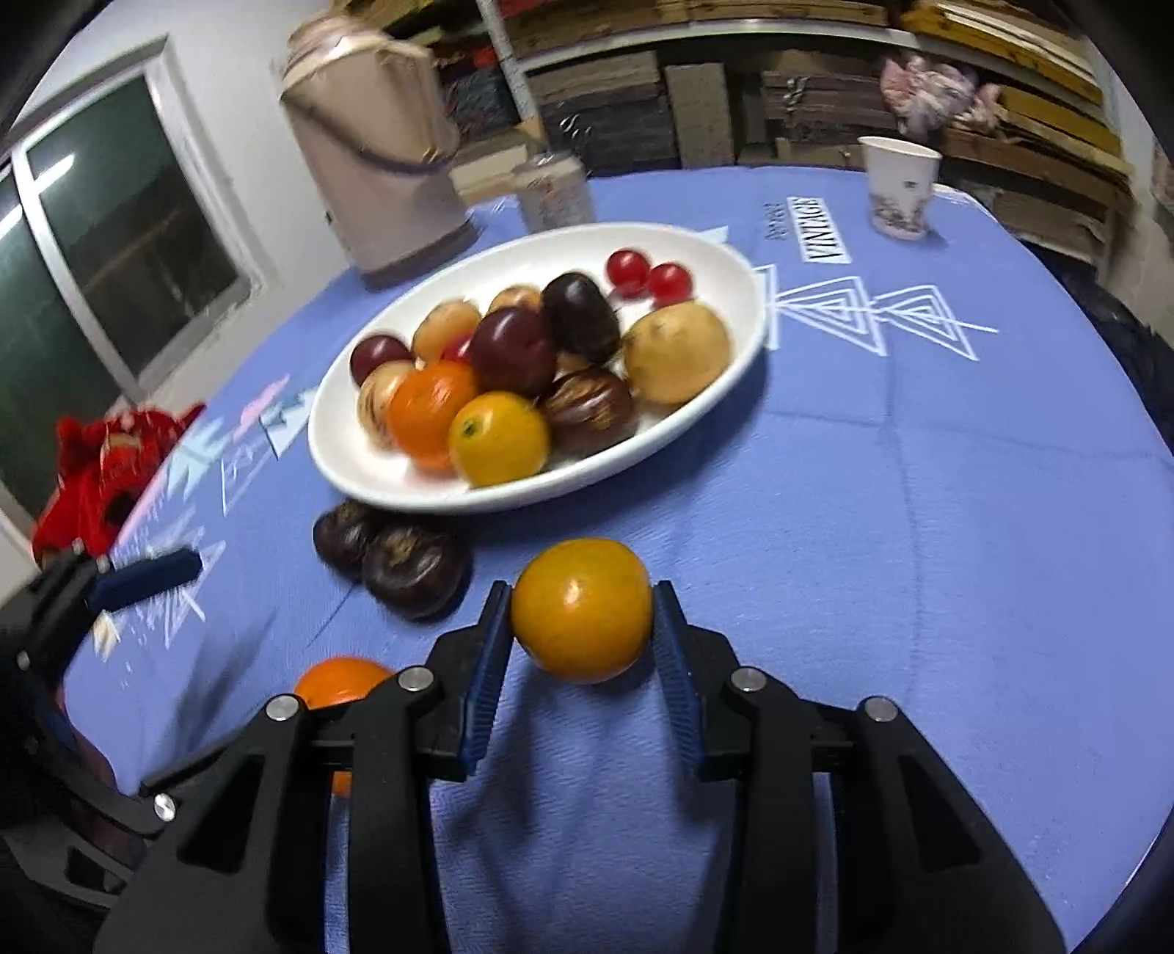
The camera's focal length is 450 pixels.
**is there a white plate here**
Yes.

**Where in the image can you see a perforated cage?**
Not visible.

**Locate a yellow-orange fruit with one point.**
(582, 610)

